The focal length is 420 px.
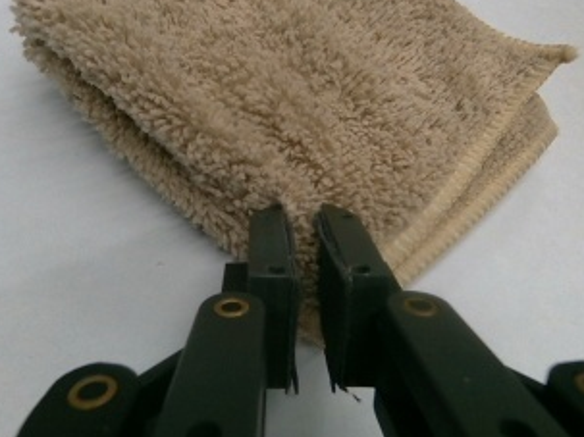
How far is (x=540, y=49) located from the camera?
12.9cm

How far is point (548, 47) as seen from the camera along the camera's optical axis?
0.423 feet

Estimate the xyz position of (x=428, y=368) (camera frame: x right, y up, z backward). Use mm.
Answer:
(18, -20, -56)

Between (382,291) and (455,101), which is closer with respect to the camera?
(382,291)

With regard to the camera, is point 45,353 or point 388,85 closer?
point 45,353

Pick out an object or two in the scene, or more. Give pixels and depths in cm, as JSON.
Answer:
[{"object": "folded tan towel", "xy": [284, 122], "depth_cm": 9.9}]

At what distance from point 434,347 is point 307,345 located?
0.135ft

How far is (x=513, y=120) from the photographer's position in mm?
123

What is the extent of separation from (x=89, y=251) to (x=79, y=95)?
39mm

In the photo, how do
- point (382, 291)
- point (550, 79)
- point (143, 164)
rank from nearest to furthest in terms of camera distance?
point (382, 291) → point (143, 164) → point (550, 79)

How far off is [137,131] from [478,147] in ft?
0.289

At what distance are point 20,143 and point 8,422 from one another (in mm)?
72

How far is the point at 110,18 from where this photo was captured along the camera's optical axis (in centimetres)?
9.0

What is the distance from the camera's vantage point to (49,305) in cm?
9.7

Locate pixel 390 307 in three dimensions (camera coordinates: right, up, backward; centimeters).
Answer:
(1.6, -1.4, -7.0)

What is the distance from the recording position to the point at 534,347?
0.125m

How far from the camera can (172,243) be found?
0.362 ft

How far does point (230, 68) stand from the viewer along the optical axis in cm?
10.1
